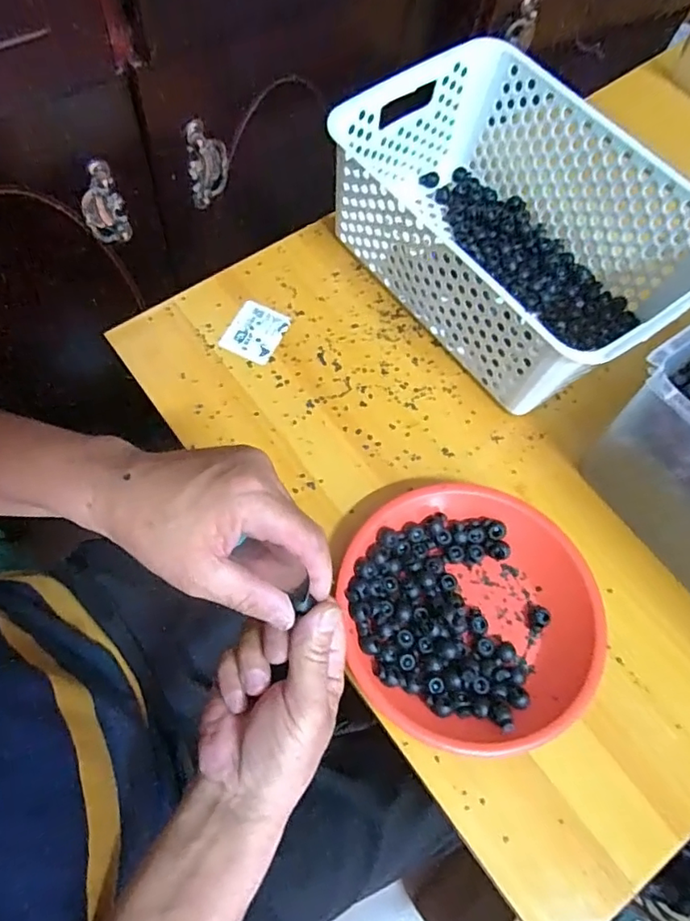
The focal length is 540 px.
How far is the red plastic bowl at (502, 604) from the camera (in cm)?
41.6
